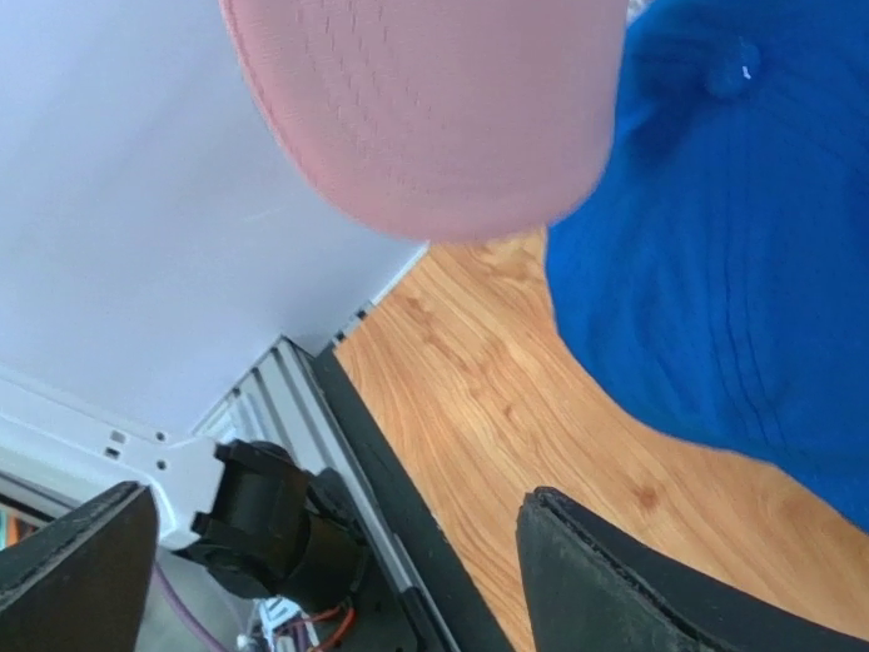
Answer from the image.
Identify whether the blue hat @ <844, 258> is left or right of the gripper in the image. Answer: right
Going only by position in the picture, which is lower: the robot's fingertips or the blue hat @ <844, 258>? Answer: the robot's fingertips
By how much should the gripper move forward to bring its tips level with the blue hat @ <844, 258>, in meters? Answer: 0.082 meters
